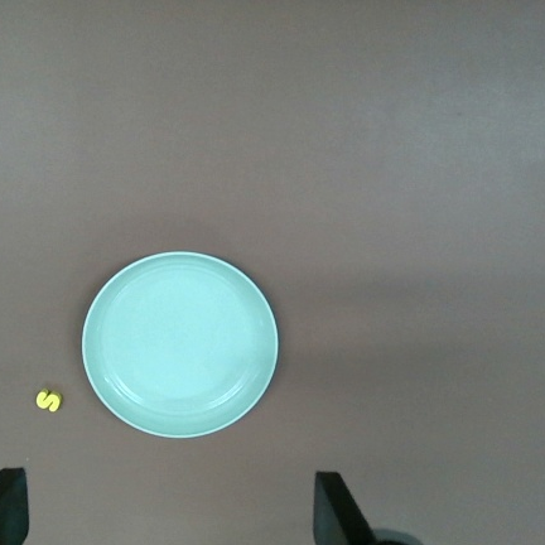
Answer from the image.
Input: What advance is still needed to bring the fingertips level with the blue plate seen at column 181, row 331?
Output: 13.8in
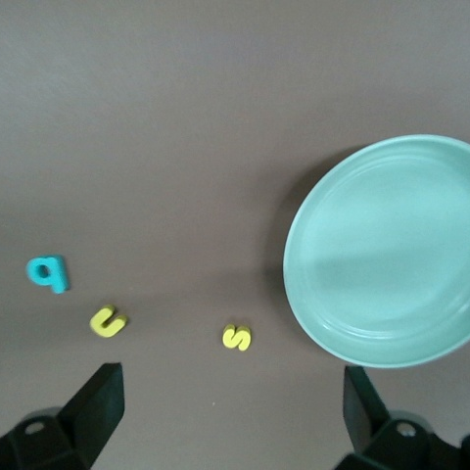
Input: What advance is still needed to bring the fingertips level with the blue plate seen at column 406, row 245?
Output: 6.4in
